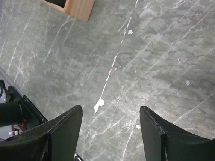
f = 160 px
What is the current distance between the fingertips and the wooden tray at column 80, row 8 in centimetres? Leave out the unit. 20.5
